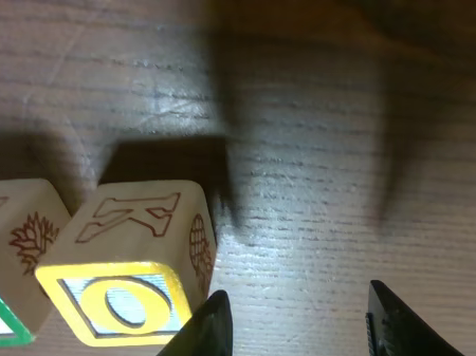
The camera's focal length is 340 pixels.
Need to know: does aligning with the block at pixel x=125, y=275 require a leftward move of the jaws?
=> Yes.
